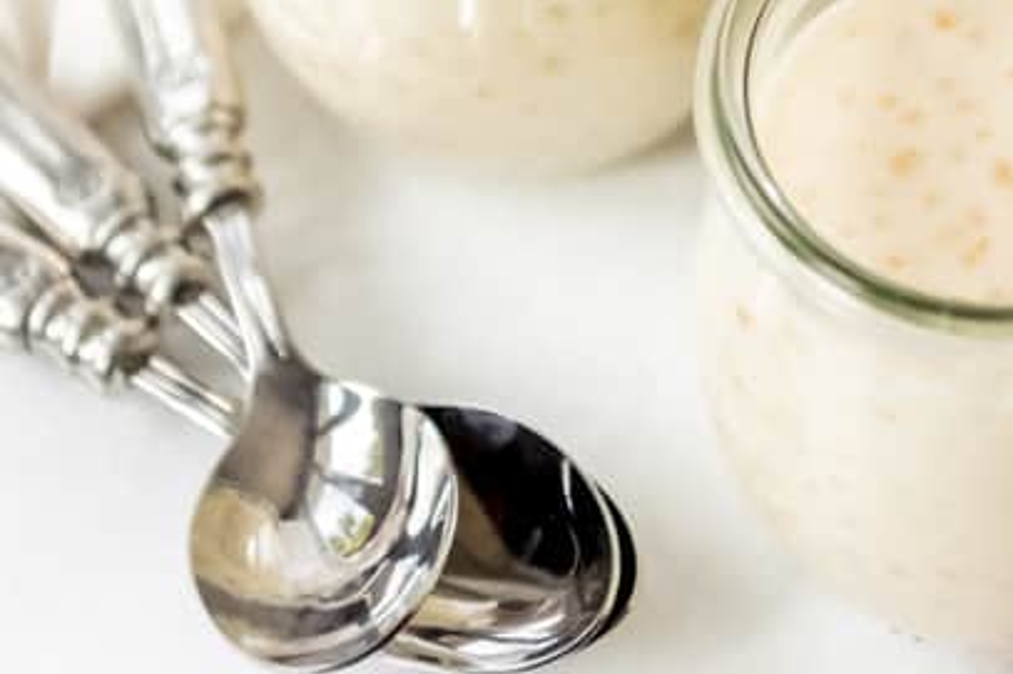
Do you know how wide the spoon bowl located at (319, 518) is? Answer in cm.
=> 2.9
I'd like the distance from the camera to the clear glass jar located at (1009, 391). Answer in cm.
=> 59.7
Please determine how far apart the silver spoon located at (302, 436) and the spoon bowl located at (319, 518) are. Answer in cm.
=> 1.1
